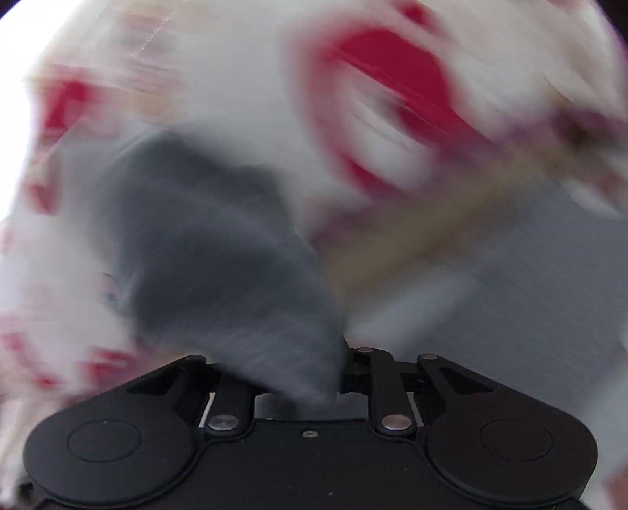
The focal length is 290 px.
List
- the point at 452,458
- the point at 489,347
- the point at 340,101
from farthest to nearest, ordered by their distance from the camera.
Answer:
1. the point at 340,101
2. the point at 489,347
3. the point at 452,458

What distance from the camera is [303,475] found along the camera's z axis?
0.139 ft

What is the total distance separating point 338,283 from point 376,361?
27.1cm

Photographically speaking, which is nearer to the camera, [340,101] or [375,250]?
[340,101]

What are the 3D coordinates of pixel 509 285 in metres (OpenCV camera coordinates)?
(0.185, 0.013, 0.222)

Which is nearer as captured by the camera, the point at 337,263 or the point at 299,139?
the point at 299,139

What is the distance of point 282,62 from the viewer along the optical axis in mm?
239

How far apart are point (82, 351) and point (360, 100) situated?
630mm

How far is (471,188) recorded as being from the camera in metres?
0.297

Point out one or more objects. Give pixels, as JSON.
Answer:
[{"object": "grey garment", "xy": [220, 255]}]

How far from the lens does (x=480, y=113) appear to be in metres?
0.247

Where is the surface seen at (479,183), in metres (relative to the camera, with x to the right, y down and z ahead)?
(0.204, -0.104, 0.293)

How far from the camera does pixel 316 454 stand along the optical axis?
0.157 ft

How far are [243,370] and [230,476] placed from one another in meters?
0.039

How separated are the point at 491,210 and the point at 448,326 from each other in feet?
0.549

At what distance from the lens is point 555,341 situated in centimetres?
15.6

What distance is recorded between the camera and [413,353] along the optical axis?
0.811 ft

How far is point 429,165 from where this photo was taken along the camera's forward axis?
280 millimetres
